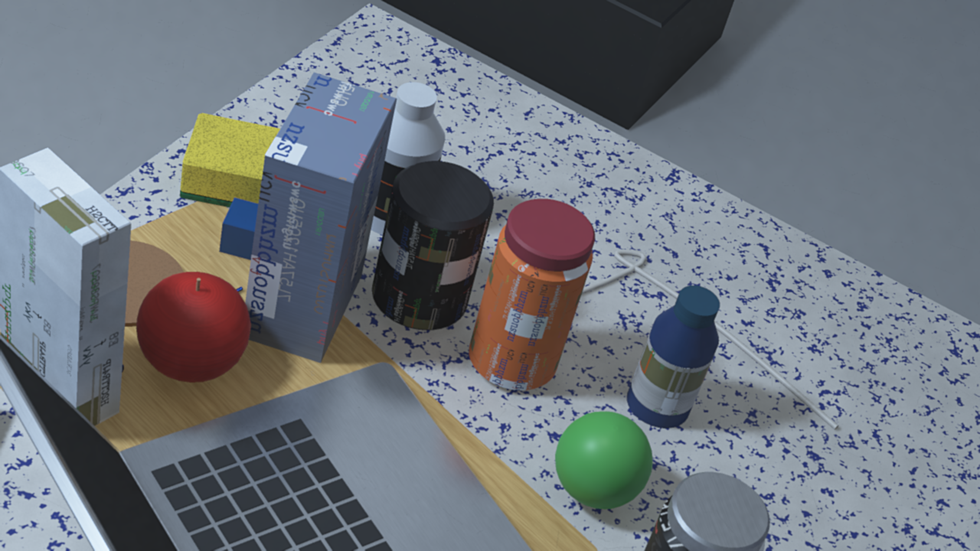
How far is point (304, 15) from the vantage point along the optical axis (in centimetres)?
261.4

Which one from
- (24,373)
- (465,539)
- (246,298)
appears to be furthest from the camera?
(246,298)

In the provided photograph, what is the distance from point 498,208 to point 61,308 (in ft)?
1.40

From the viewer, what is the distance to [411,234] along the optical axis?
1161 mm

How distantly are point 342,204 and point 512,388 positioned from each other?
0.20 m

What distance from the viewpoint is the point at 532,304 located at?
113.2 centimetres

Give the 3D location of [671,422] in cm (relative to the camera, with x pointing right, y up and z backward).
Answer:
(13.2, -10.7, -119.6)

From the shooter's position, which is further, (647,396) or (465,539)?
(647,396)

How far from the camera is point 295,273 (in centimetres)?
112.7

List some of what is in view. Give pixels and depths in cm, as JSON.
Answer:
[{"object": "can", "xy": [431, 244], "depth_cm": 116.0}, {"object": "box", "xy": [316, 214], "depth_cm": 108.8}]

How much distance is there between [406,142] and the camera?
1.23 m

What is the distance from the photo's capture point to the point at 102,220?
98.8 centimetres

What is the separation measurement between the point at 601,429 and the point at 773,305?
11.21 inches

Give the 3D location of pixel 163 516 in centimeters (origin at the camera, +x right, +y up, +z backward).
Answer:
(-20.7, -15.3, -104.1)

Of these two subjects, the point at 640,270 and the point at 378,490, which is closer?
the point at 378,490

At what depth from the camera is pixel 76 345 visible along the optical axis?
1.03 metres

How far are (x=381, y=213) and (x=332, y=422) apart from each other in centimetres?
21.4

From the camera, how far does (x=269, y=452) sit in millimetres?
1096
